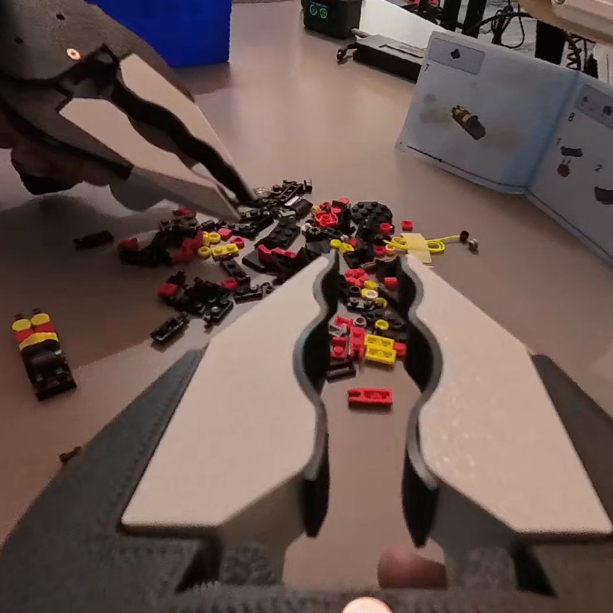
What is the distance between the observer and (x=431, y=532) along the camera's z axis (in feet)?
0.245

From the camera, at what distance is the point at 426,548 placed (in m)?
0.191

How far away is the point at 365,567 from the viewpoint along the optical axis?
187mm

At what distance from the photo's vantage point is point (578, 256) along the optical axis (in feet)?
1.094

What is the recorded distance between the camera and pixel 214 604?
5.4cm

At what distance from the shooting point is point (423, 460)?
0.071 metres

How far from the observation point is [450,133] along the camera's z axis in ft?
1.327
